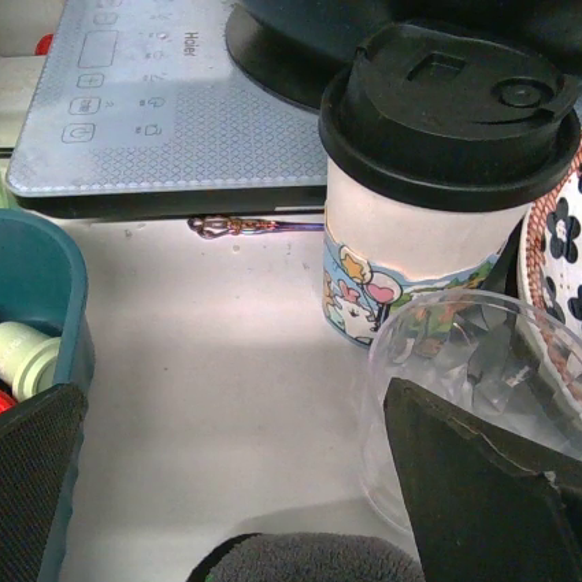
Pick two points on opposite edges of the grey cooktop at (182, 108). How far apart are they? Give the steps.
Real span: about 15.1 cm
Edge pixels: (30, 108), (296, 108)
Span in pixels = 296 - 30 = 266 px
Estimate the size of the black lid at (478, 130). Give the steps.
Real span: about 8.5 cm
Edge pixels: (330, 84), (569, 158)
Span in pixels = sqrt((569 - 330)^2 + (158 - 84)^2) = 250 px
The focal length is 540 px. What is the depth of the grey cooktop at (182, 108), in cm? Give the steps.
Distance from the camera = focal length * real span / span in pixels = 540 * 15.1 / 266 = 30.7 cm
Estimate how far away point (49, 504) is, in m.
0.128
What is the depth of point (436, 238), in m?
0.188
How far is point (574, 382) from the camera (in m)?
0.174
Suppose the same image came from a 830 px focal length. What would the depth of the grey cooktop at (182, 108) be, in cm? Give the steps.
Distance from the camera = focal length * real span / span in pixels = 830 * 15.1 / 266 = 47.1 cm
